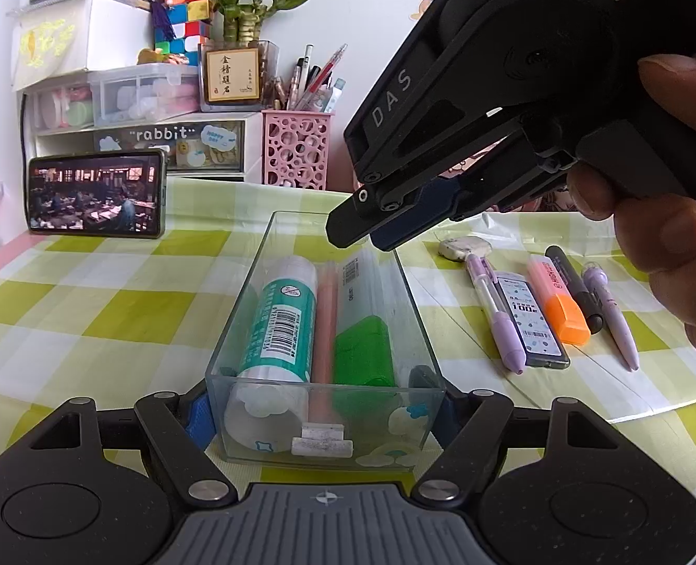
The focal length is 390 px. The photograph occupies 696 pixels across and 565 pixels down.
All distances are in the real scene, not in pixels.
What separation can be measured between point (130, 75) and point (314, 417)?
0.989 feet

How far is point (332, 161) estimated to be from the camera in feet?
1.48

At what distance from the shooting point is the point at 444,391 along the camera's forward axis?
0.355ft

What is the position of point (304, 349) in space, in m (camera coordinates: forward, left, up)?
(0.144, 0.016, -0.025)

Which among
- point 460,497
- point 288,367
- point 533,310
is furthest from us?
point 533,310

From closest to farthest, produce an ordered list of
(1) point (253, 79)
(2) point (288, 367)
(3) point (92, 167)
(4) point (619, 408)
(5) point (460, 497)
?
(5) point (460, 497), (2) point (288, 367), (4) point (619, 408), (3) point (92, 167), (1) point (253, 79)

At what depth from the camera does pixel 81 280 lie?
225mm

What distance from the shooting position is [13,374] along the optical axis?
0.14 meters

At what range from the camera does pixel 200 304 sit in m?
0.22

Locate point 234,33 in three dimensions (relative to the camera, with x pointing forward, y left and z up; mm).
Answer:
(336, 116, 264)

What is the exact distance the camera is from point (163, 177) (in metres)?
0.29

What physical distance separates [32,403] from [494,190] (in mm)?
225

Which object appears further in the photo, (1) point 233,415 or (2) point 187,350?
(2) point 187,350

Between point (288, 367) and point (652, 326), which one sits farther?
point (652, 326)

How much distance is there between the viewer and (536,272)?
0.28 metres

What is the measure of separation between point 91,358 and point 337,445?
13.3cm

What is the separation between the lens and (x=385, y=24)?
1.255 ft

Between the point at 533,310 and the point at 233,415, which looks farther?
the point at 533,310

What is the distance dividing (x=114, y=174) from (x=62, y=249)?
0.260 feet

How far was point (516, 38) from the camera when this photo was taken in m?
0.07

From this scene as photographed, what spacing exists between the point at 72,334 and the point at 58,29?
9.80 inches

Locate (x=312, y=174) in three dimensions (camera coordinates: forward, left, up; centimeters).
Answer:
(40.2, 3.7, 11.5)

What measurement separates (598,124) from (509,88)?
30 millimetres
